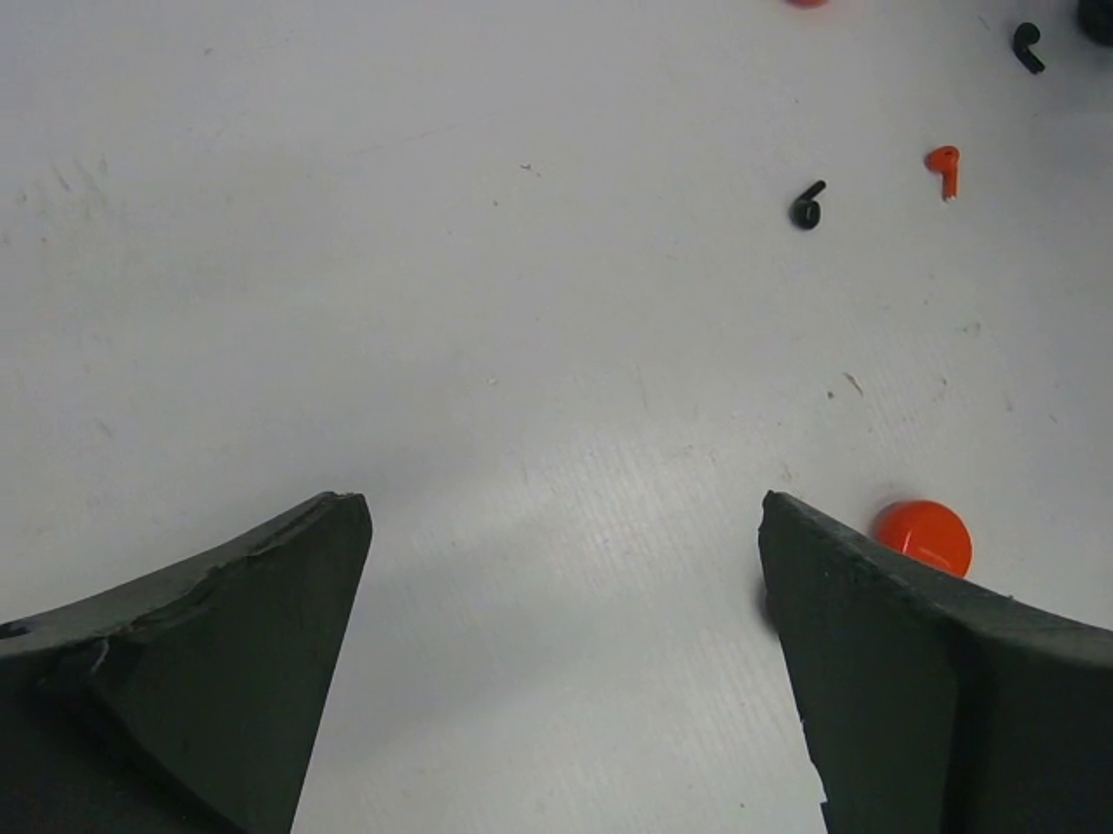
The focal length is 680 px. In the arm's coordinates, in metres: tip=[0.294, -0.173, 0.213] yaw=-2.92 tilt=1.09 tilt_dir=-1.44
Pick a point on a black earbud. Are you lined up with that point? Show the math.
Black earbud: at (806, 212)
Where the gripper would land if lowered vertically: (495, 537)
Gap right in the image ≈ 0.169 m
Gap up in the image ≈ 0.181 m
Image right, in the arm's axes = (cos(yaw), sin(yaw)) = (cos(-2.92), sin(-2.92)) = (-0.976, -0.220)
Image up, in the arm's axes = (-sin(yaw), cos(yaw)) = (0.220, -0.976)
Move = gap right × image right + gap up × image up = 0.169 × (-0.976, -0.220) + 0.181 × (0.220, -0.976) = (-0.125, -0.214) m
Target = tip + move = (0.294, -0.173) + (-0.125, -0.214) = (0.169, -0.387) m
Distance to move = √((-0.125)² + (-0.214)²) = 0.248 m
Lined up (within 0.02 m)? 0.248 ≥ 0.02, so no
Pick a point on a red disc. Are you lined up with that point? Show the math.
Red disc: at (926, 530)
Where the gripper would land if lowered vertically: (495, 537)
Gap right in the image ≈ 0.220 m
Gap up in the image ≈ 0.005 m
Image right, in the arm's axes = (cos(yaw), sin(yaw)) = (cos(-2.92), sin(-2.92)) = (-0.976, -0.220)
Image up, in the arm's axes = (-sin(yaw), cos(yaw)) = (0.220, -0.976)
Move = gap right × image right + gap up × image up = 0.220 × (-0.976, -0.220) + 0.005 × (0.220, -0.976) = (-0.214, -0.053) m
Target = tip + move = (0.294, -0.173) + (-0.214, -0.053) = (0.080, -0.226) m
Distance to move = √((-0.214)² + (-0.053)²) = 0.220 m
Lined up (within 0.02 m)? 0.220 ≥ 0.02, so no
